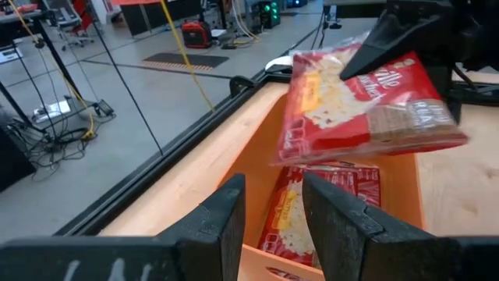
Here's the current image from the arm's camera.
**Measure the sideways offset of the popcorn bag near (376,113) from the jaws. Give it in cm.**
7.2 right

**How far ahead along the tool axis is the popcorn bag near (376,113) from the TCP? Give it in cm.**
6.4

